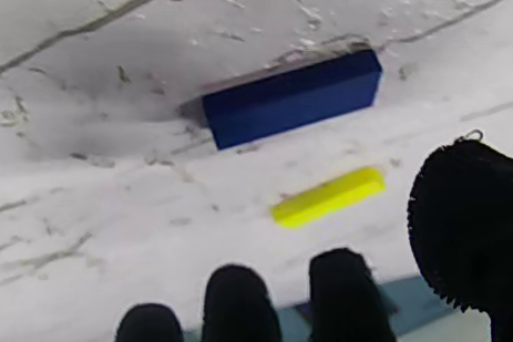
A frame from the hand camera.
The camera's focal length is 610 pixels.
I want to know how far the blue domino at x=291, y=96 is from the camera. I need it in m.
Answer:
0.144 meters
